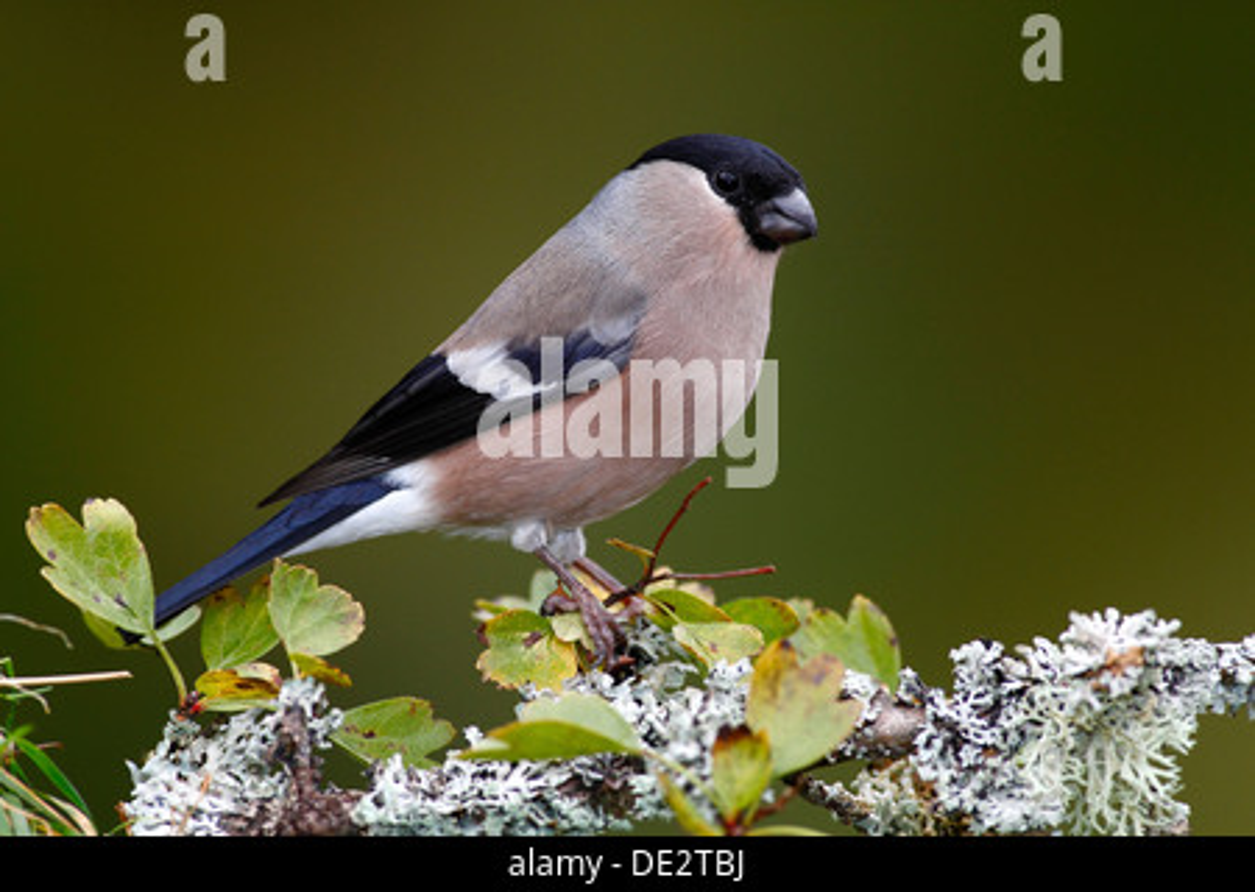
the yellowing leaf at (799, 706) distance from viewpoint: 14.5in.
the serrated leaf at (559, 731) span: 1.1in.
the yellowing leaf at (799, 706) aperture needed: 0.8in.
